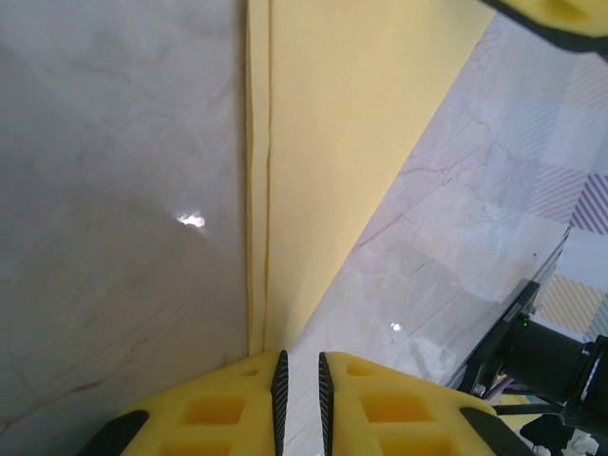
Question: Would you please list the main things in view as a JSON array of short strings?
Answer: ["yellow gripper fingers", "folded yellow paper", "glossy marble-patterned surface", "patchwork-patterned fabric", "black mechanical device"]

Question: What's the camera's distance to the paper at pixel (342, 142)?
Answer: 8 cm

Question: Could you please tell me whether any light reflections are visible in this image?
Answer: Yes, small bright reflections of light show on the glossy marble-patterned surface.

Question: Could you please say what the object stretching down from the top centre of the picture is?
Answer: It is a pale yellow sheet that looks like paper, with a folded strip along its left edge.

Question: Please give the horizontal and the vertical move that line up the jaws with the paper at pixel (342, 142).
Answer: 1 cm right, then 5 cm up

